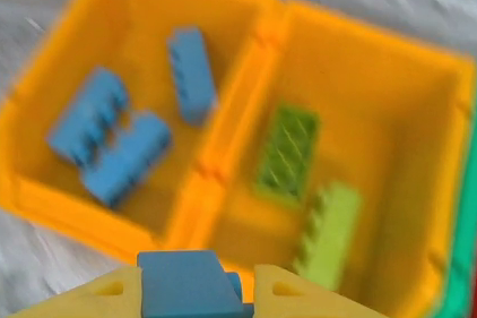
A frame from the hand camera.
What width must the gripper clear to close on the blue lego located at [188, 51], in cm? 2.5 cm
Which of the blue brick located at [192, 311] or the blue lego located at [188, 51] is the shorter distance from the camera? The blue brick
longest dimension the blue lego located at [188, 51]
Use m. 0.068 m
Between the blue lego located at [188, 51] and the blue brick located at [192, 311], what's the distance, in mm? 252 mm
